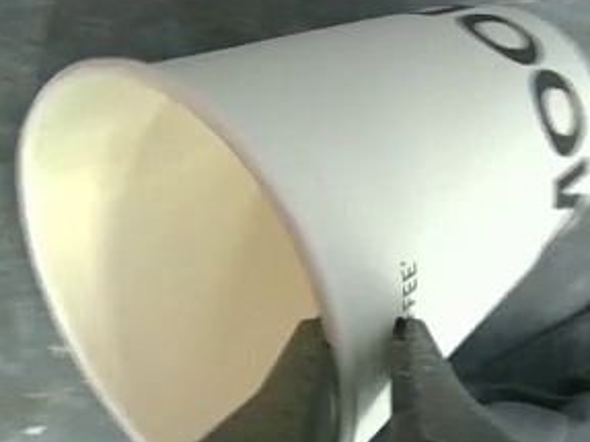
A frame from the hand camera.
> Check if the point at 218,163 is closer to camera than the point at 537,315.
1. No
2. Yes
2
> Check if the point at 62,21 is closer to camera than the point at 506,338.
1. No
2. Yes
2
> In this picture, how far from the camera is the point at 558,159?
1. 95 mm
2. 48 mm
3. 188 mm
3
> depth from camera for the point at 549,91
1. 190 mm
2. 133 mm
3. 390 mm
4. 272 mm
1
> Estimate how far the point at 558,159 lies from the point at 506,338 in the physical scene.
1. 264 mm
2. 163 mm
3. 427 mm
2
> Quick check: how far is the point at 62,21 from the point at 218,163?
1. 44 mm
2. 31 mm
1
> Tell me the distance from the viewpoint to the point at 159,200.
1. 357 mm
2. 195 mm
2
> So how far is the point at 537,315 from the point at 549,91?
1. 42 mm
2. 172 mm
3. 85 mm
2
